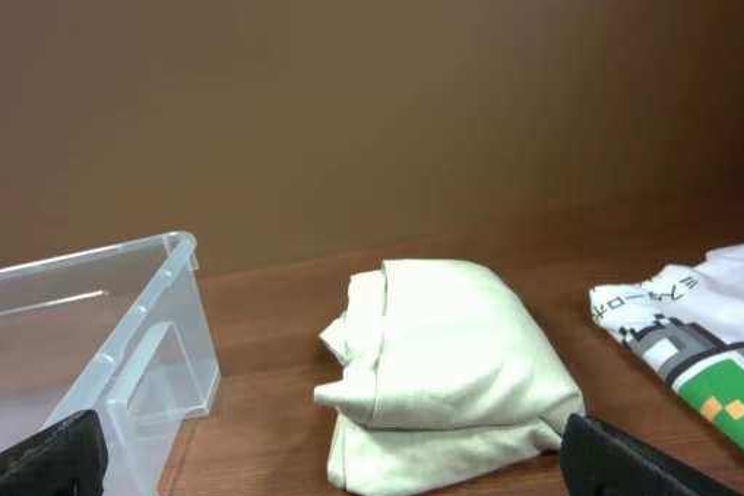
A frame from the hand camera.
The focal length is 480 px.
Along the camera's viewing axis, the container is 18 inches out.
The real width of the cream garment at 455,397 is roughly 6 inches.
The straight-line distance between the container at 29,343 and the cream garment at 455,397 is 16 inches.
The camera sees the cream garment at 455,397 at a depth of 11 inches.
